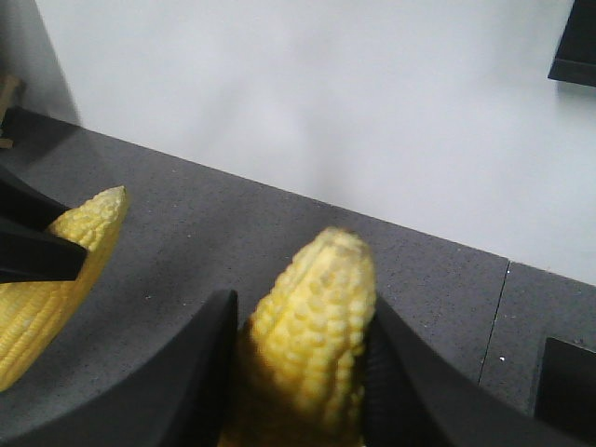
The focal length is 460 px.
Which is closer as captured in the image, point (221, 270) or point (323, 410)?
point (323, 410)

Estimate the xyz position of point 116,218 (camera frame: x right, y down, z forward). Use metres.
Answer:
(-0.106, 0.006, 0.273)

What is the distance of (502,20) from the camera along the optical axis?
1.488ft

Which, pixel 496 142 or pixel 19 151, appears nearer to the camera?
pixel 496 142

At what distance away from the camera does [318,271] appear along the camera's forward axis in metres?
0.102

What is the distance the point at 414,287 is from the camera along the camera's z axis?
2.053 ft

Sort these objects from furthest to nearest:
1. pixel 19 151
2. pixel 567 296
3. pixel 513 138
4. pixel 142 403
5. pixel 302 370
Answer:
pixel 19 151 > pixel 567 296 > pixel 513 138 > pixel 302 370 > pixel 142 403

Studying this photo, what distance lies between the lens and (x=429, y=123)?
56.5 centimetres

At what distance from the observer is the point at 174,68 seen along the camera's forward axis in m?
0.711

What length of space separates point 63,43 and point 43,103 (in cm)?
20.8

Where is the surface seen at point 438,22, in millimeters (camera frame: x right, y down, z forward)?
(145, -192, 483)

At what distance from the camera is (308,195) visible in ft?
2.487

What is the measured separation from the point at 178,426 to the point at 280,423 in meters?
0.041

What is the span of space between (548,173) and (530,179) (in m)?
0.021

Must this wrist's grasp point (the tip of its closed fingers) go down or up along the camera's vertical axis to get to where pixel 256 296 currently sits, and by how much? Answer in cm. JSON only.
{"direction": "down", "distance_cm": 9.1}

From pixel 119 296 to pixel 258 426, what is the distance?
59.8 centimetres

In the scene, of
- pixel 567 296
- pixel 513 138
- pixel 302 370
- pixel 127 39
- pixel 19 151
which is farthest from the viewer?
pixel 19 151

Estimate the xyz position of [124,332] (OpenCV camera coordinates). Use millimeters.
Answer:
(-225, 162, 603)

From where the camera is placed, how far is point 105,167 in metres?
0.852

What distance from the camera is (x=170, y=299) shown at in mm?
635

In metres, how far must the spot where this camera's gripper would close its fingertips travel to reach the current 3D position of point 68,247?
0.184

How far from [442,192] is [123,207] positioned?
466 mm

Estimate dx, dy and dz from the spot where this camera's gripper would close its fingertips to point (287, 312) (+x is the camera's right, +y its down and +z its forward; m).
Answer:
(-0.002, -0.008, -0.022)

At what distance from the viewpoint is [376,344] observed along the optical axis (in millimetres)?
94

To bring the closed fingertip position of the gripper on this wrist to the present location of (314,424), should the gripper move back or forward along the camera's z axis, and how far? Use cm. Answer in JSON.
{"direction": "back", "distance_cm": 3.8}

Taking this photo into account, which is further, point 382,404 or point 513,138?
point 513,138

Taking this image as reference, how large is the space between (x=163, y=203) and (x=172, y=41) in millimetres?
258
